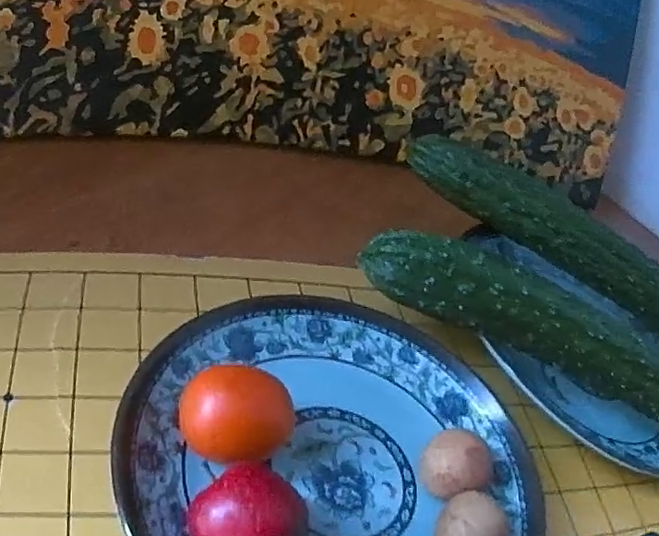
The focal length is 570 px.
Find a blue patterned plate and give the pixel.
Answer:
[468, 368]

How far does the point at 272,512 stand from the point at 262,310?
0.318 ft

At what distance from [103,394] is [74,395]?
0.011 meters

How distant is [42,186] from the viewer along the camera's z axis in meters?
0.276

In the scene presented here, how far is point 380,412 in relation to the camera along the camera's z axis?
0.678 feet

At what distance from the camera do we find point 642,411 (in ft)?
0.742

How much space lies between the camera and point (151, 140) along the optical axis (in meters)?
0.342

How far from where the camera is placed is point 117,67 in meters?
0.316

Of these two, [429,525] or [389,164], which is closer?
[429,525]

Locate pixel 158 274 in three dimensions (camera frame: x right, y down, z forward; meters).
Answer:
(-0.073, 0.001, 0.237)

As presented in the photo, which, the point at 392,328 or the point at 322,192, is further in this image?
the point at 322,192

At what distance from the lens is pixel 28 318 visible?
19.8 centimetres

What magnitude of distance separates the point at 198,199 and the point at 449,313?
151mm

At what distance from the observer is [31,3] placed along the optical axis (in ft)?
0.922

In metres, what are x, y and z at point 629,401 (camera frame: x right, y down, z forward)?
(0.136, 0.050, 0.224)

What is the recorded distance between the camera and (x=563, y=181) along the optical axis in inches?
18.25

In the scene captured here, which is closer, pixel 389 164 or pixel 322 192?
pixel 322 192

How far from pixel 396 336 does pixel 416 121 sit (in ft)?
0.719

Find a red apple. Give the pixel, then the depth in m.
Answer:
(245, 520), 0.128 m
